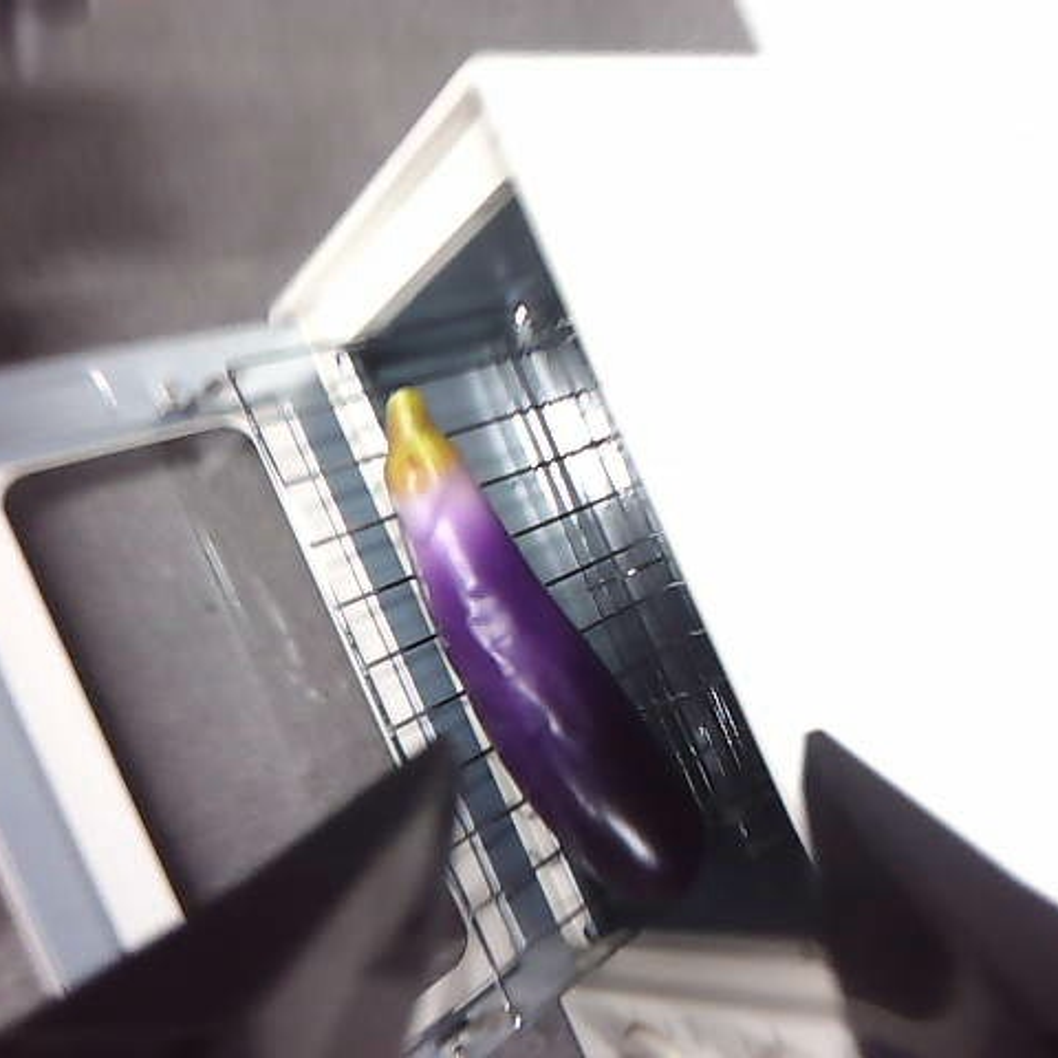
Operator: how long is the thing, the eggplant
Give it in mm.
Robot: 178
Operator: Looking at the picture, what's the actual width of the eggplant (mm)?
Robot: 43
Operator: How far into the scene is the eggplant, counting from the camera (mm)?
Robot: 337
